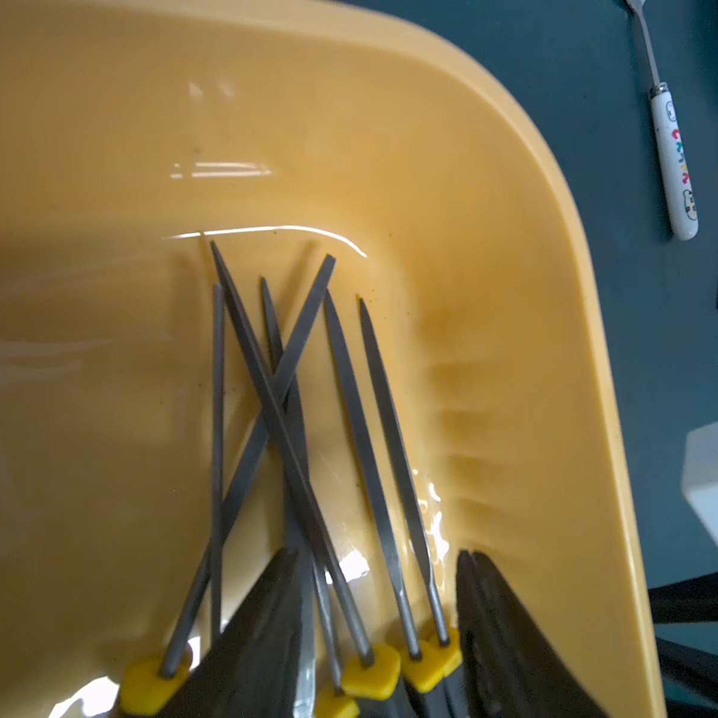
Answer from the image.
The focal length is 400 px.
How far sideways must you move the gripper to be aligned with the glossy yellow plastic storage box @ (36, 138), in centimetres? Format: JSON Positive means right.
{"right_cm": -6.3}
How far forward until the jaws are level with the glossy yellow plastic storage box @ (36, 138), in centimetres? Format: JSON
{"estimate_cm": 1.9}
